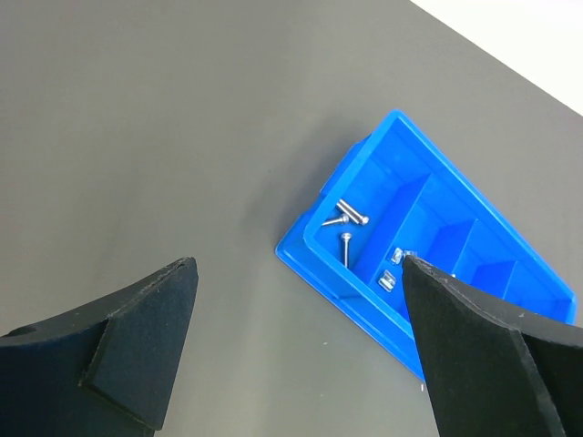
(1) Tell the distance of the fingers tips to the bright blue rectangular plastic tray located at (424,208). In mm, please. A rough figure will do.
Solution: 367
